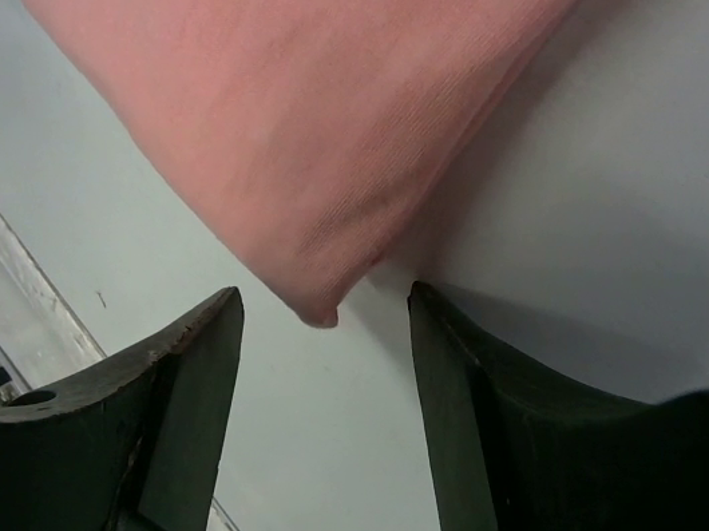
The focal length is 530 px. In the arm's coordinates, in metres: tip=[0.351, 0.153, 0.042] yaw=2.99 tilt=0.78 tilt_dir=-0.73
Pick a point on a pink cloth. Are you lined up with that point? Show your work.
Pink cloth: at (298, 58)
Spot straight below the gripper: (326, 297)
Gap right in the picture: about 0.005 m, after correcting for the viewing angle (in raw pixels, the point is left of the landing spot)
Gap up in the picture: about 0.068 m
Picture right, in the arm's axes = (cos(yaw), sin(yaw)) = (cos(2.99), sin(2.99)) = (-0.989, 0.151)
Picture up, in the arm's axes = (-sin(yaw), cos(yaw)) = (-0.151, -0.989)
Move = gap right * picture right + gap up * picture up = 0.005 * (-0.989, 0.151) + 0.068 * (-0.151, -0.989) = (-0.015, -0.066) m
Goal = tip + move = (0.351, 0.153) + (-0.015, -0.066) = (0.336, 0.087) m
Length of the move = sqrt((-0.015)^2 + (-0.066)^2) = 0.068 m
Lined up (within 0.02 m)? 0.068 >= 0.02, so no
